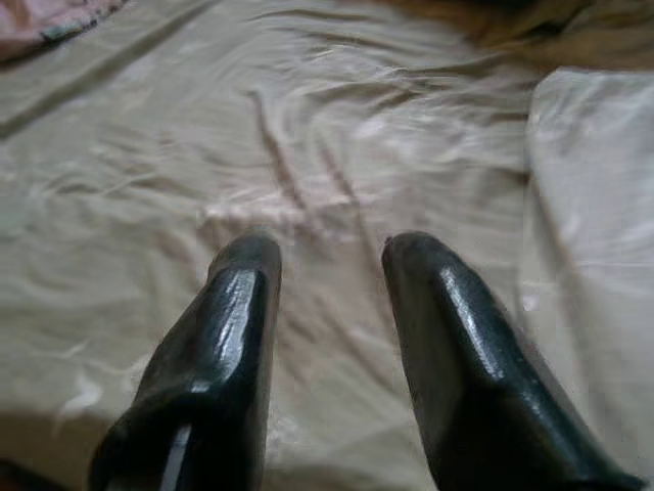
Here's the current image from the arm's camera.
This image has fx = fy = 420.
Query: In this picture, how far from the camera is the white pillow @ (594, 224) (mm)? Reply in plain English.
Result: The white pillow @ (594, 224) appears at a camera distance of 311 mm.
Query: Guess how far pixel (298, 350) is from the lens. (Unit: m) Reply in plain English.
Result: From the lens, pixel (298, 350) is about 0.375 m away.
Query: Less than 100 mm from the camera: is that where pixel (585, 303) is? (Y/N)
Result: N
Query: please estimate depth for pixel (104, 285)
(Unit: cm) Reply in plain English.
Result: The estimated depth of pixel (104, 285) from the camera is 42.9 cm.
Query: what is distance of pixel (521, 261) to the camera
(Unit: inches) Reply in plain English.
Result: Pixel (521, 261) has a depth from the camera of 15.5 in.
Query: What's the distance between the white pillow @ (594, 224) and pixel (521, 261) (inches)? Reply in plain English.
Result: Measured point to point, the white pillow @ (594, 224) and pixel (521, 261) are 3.5 in apart.
